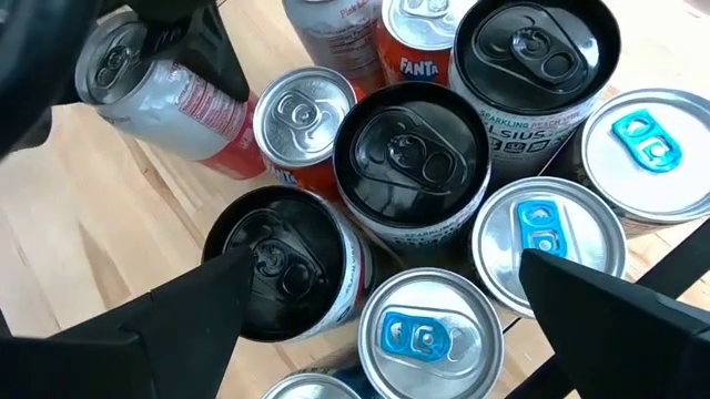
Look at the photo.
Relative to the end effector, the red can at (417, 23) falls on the right.
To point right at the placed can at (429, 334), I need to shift 1.4 centimetres to the right and 3.7 centimetres down.
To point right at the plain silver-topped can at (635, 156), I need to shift 9.1 centimetres to the right and 2.4 centimetres up.
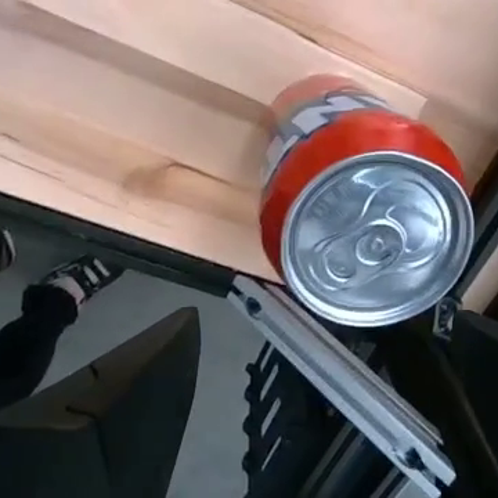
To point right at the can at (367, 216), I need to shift 0.9 centimetres to the right and 2.2 centimetres up.
